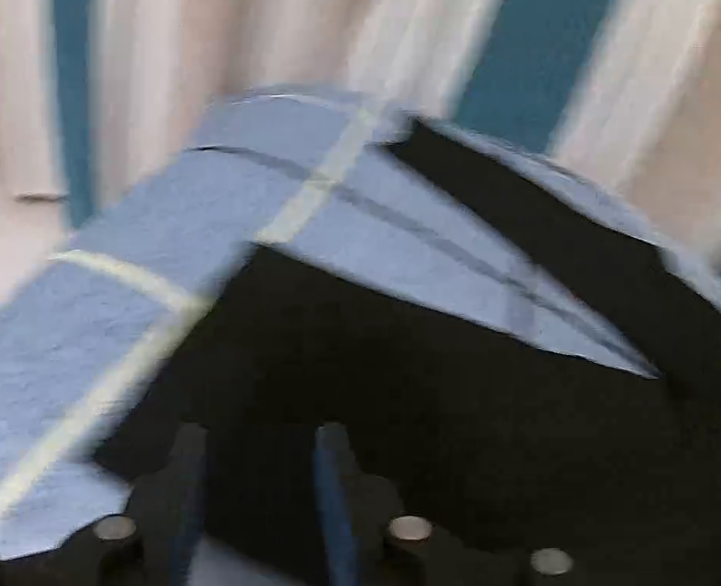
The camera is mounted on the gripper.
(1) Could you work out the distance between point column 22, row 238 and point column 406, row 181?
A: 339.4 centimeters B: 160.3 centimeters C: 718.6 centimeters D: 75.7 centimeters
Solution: D
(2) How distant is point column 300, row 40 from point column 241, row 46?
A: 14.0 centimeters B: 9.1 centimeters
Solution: B
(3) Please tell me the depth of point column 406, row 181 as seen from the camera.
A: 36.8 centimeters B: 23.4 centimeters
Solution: A
